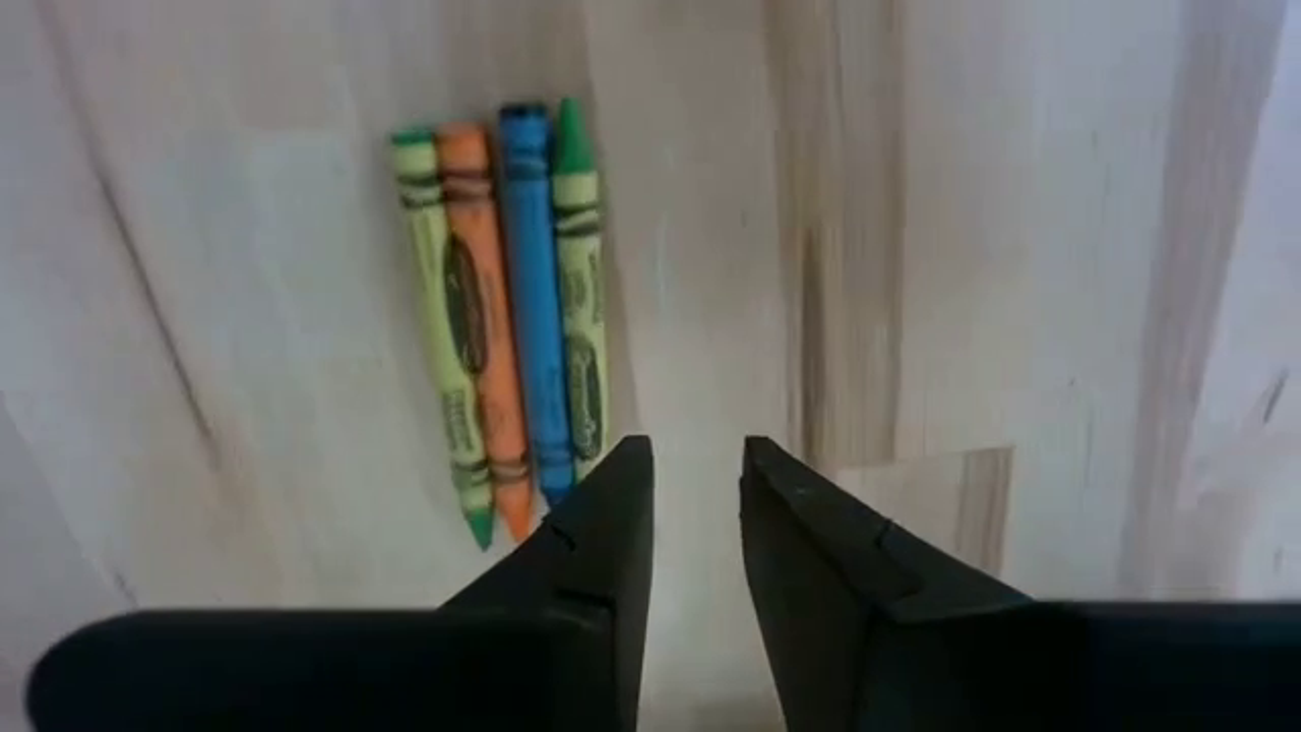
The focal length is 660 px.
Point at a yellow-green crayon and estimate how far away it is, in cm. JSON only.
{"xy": [444, 265], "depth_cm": 12.5}
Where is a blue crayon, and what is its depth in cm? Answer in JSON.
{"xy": [525, 129], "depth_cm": 11.7}
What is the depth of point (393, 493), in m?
0.15
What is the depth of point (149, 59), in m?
0.12
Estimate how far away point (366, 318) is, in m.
0.14
